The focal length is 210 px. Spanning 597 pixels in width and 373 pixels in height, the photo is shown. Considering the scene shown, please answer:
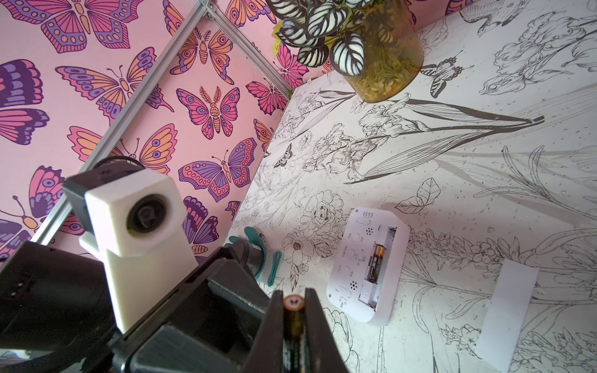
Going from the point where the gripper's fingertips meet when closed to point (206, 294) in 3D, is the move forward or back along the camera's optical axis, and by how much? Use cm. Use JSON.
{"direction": "forward", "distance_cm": 3.5}

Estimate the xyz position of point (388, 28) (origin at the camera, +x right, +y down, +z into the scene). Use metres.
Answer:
(0.162, -0.245, 0.356)

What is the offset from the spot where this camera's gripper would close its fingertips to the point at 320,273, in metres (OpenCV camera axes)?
(0.048, 0.100, 0.280)

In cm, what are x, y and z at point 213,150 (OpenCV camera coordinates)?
(-28.0, -10.6, 73.4)

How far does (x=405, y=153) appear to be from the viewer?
361 mm

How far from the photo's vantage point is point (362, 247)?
11.45 inches

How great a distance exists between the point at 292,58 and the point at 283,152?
0.34m

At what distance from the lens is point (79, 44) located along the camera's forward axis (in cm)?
52.3

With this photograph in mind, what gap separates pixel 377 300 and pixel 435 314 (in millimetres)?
65

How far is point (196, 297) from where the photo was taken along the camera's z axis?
0.415ft

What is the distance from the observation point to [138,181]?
0.331 feet

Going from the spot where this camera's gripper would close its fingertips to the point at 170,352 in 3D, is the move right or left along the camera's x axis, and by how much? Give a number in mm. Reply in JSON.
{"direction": "left", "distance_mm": 58}

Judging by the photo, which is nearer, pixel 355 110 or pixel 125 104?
pixel 355 110

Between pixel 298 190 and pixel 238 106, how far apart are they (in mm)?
438

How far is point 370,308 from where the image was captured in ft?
0.82

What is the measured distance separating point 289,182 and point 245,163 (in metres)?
0.30

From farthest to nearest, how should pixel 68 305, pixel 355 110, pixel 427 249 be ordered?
pixel 355 110
pixel 427 249
pixel 68 305

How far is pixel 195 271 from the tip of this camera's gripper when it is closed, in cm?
8.8

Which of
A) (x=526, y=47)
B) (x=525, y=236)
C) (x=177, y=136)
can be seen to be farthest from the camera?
(x=177, y=136)

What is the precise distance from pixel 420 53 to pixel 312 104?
318 millimetres

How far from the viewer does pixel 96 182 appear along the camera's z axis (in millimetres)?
98

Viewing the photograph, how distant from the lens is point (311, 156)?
0.55 m

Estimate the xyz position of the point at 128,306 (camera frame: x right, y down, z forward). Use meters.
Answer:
(-0.091, 0.063, 0.115)

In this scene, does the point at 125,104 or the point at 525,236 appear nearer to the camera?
the point at 525,236

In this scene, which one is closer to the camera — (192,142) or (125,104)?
(125,104)

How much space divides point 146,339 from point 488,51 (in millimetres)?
528

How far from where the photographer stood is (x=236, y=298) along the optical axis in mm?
120
